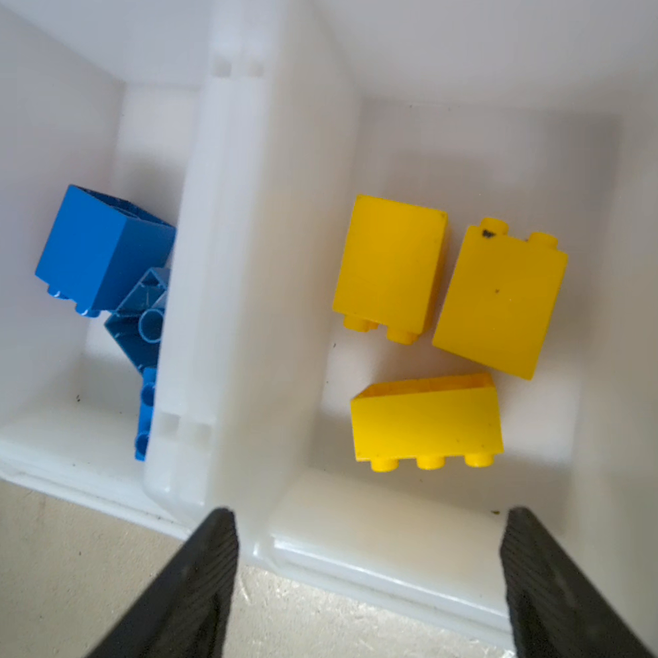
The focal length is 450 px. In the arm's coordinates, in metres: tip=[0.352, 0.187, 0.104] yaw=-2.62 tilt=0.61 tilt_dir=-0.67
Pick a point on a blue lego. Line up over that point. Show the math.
Blue lego: pixel (136, 319)
Going straight down, the gripper lands at: (407, 465)
Gap right in the image: about -0.117 m
Gap up in the image: about 0.045 m
Image right, in the arm's axes = (cos(yaw), sin(yaw)) = (cos(-2.62), sin(-2.62)) = (-0.867, -0.498)
Image up, in the arm's axes = (-sin(yaw), cos(yaw)) = (0.498, -0.867)
Move = gap right * image right + gap up * image up = -0.117 * (-0.867, -0.498) + 0.045 * (0.498, -0.867) = (0.124, 0.019) m
Goal = tip + move = (0.352, 0.187) + (0.124, 0.019) = (0.476, 0.206) m
Distance to move = sqrt(0.124^2 + 0.019^2) = 0.125 m
Lined up to begin with (within 0.02 m)? 0.125 >= 0.02, so no
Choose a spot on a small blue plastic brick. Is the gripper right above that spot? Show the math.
Small blue plastic brick: pixel (110, 239)
Going straight down, the gripper lands at: (407, 465)
Gap right in the image: about -0.117 m
Gap up in the image: about 0.074 m
Image right, in the arm's axes = (cos(yaw), sin(yaw)) = (cos(-2.62), sin(-2.62)) = (-0.867, -0.498)
Image up, in the arm's axes = (-sin(yaw), cos(yaw)) = (0.498, -0.867)
Move = gap right * image right + gap up * image up = -0.117 * (-0.867, -0.498) + 0.074 * (0.498, -0.867) = (0.138, -0.006) m
Goal = tip + move = (0.352, 0.187) + (0.138, -0.006) = (0.490, 0.181) m
Distance to move = sqrt(0.138^2 + (-0.006)^2) = 0.138 m
Lined up (within 0.02 m)? 0.138 >= 0.02, so no
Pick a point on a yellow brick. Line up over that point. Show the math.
Yellow brick: pixel (507, 275)
Going straight down, the gripper lands at: (407, 465)
Gap right in the image: about 0.033 m
Gap up in the image: about 0.056 m
Image right, in the arm's axes = (cos(yaw), sin(yaw)) = (cos(-2.62), sin(-2.62)) = (-0.867, -0.498)
Image up, in the arm's axes = (-sin(yaw), cos(yaw)) = (0.498, -0.867)
Move = gap right * image right + gap up * image up = 0.033 * (-0.867, -0.498) + 0.056 * (0.498, -0.867) = (-0.001, -0.065) m
Goal = tip + move = (0.352, 0.187) + (-0.001, -0.065) = (0.351, 0.122) m
Distance to move = sqrt((-0.001)^2 + (-0.065)^2) = 0.065 m
Lined up to begin with (within 0.02 m)? 0.065 >= 0.02, so no
